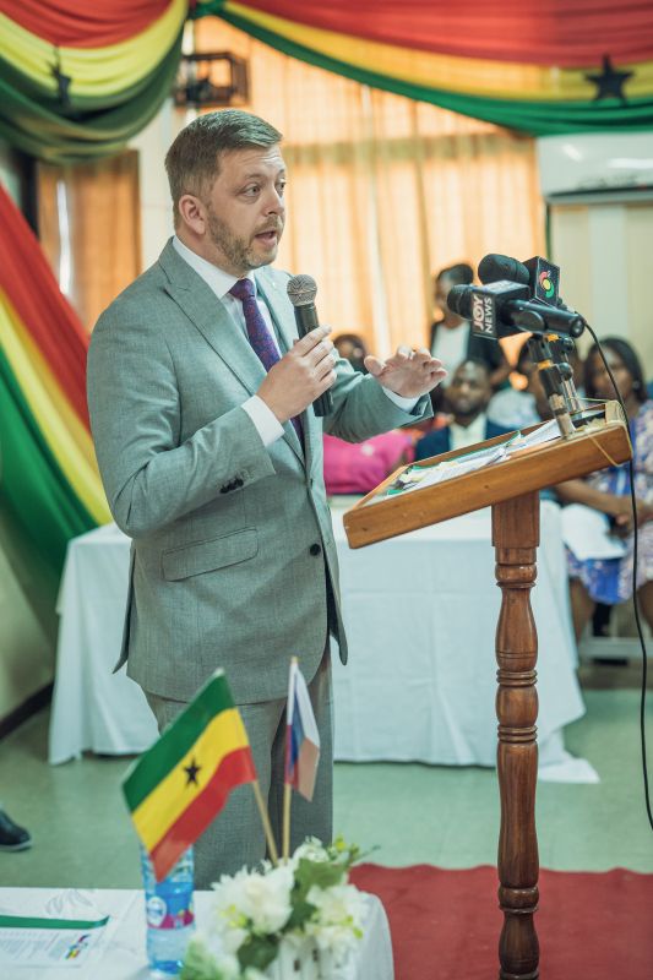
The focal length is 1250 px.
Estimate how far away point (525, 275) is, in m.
1.785
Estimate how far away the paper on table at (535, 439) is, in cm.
186.8
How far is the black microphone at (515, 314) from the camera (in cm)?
171.1
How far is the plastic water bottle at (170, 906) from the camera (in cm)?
150.0
